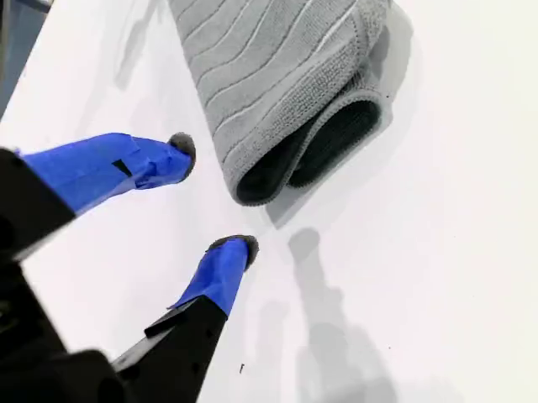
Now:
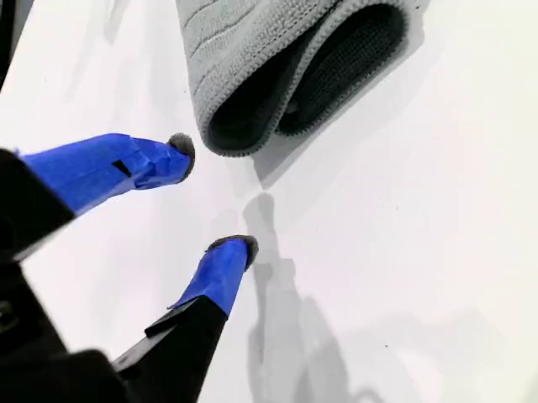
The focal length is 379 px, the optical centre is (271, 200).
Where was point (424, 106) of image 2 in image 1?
[398, 162]
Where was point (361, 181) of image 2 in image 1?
[355, 221]
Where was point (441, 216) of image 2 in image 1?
[419, 246]
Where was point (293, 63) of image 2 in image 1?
[300, 137]
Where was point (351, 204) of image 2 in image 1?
[349, 240]
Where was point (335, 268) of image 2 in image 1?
[340, 293]
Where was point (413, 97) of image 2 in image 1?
[390, 156]
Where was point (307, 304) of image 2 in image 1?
[318, 325]
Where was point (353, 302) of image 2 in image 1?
[357, 320]
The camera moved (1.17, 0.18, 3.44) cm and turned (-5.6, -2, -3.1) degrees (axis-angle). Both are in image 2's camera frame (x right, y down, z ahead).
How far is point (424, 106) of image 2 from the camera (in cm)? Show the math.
Match in image 1: (398, 162)
Lens distortion: small
Corrected for the turn = (398, 162) rotated by (5.6, 2, 3.1) degrees = (418, 131)
Parallax in y = 131 - 106 = 25 px
Pixels from centre = 131 - 200 = -69 px
Depth = (focal length · move down - pixels from centre · move ahead) / parallax = (379 · 0.18 - (-69) · 3.44) / 25 = (68.22 - (-237.36)) / 25 = 305.58 / 25 = 12.2 cm
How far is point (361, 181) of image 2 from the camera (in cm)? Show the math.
Match in image 1: (355, 221)
Lens distortion: small
Corrected for the turn = (355, 221) rotated by (5.6, 2, 3.1) degrees = (369, 189)
Parallax in x = 369 - 361 = 8 px, too small to triangulate
Estimated depth ≈ 13.7 cm
